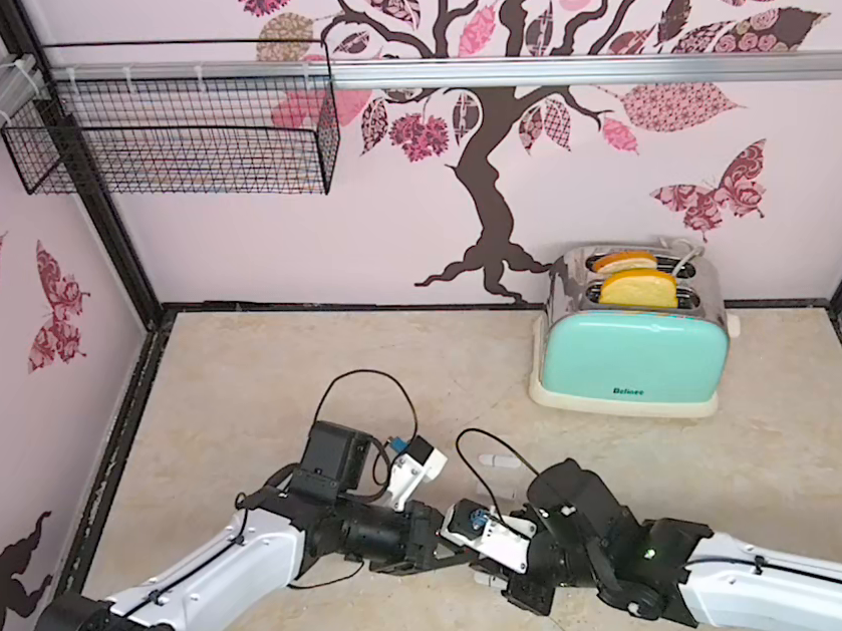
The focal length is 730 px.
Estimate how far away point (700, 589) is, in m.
0.572
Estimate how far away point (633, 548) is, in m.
0.658
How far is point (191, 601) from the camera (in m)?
0.499
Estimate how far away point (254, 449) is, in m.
1.083
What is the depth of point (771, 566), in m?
0.549
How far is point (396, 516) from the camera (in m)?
0.763
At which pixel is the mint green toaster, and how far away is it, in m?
(624, 333), 0.971 m
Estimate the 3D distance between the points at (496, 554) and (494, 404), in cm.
41.0
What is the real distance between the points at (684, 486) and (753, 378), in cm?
25.4
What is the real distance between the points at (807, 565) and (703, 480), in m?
0.502
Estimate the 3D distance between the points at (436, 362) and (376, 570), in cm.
45.1
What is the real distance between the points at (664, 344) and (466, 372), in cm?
31.2
